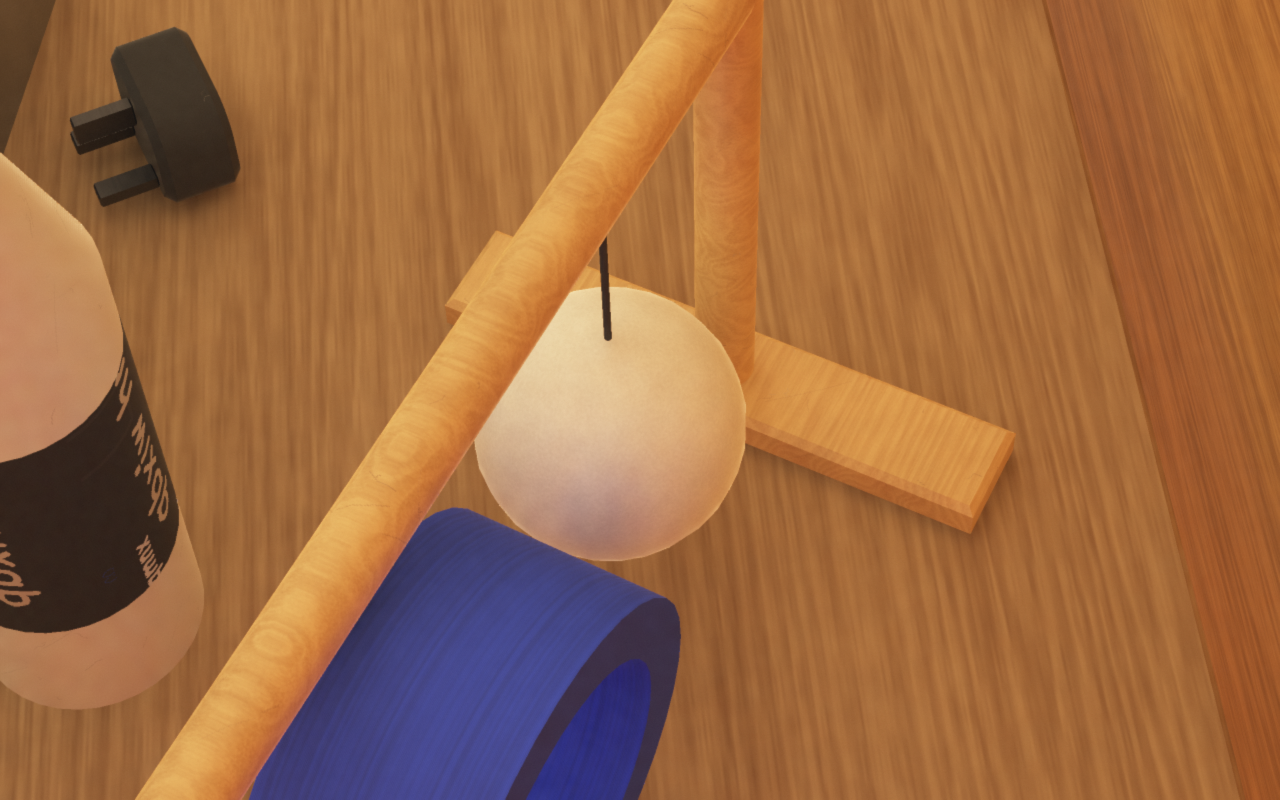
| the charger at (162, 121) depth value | 73.1 cm. |
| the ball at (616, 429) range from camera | 59.4 cm. |
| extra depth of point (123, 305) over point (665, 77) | 18.0 cm. |
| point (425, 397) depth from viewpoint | 51.1 cm. |
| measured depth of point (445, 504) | 69.7 cm. |
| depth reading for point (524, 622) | 50.6 cm. |
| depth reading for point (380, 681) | 49.8 cm. |
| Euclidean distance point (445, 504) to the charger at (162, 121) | 14.0 cm. |
